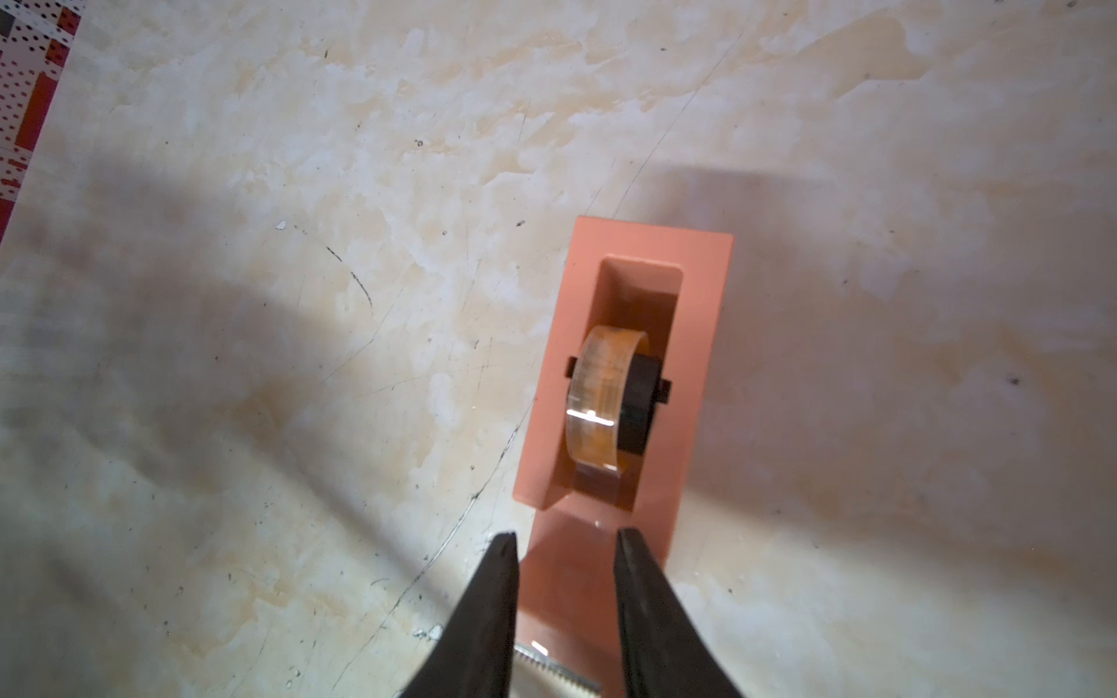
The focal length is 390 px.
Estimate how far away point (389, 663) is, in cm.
17.7
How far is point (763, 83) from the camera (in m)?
0.16
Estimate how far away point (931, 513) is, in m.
0.13
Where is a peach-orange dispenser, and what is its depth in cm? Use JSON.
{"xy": [641, 289], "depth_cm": 11.7}
